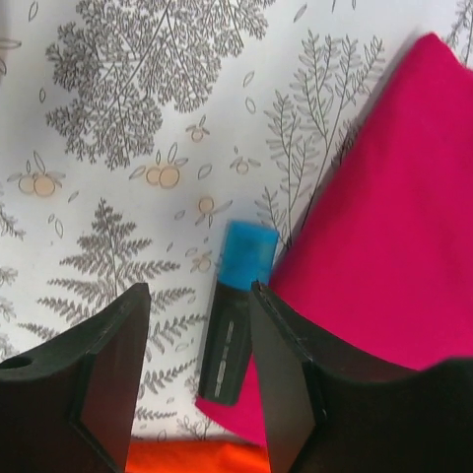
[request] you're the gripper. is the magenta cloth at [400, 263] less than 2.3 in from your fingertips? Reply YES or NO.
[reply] NO
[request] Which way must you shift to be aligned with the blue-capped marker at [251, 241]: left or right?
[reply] right
